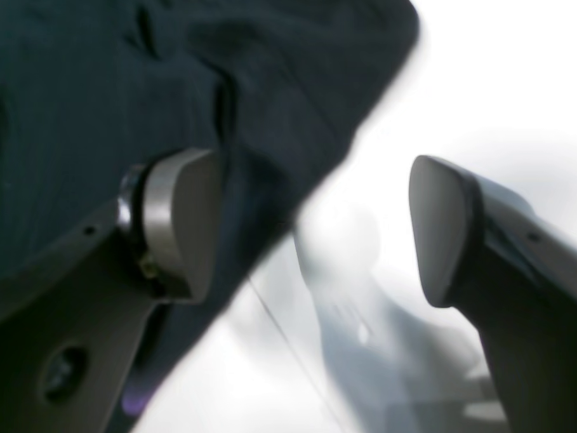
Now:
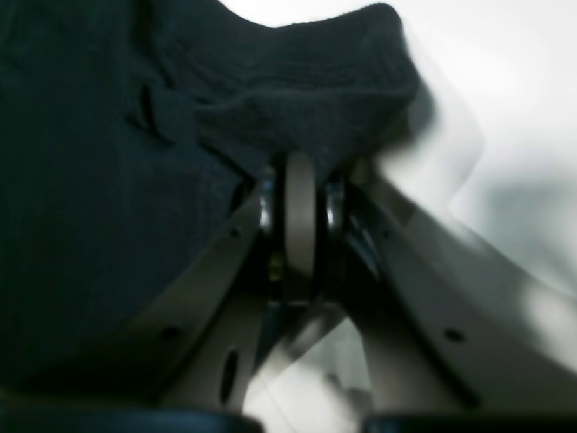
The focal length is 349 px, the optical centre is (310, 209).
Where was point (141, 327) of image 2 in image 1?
on the gripper
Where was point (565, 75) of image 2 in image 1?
out of view
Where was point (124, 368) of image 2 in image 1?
on the gripper
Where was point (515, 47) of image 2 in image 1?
out of view
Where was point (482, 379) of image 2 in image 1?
on the gripper
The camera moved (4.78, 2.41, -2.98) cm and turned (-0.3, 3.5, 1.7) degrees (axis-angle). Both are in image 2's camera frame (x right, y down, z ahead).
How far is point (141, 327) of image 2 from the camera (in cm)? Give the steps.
Same point in image 1: it moves with the camera, so can't triangulate
Estimated depth ~ 5.7 cm
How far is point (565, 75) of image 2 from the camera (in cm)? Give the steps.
Same point in image 1: out of view, so can't triangulate
Estimated depth ~ 9.9 cm
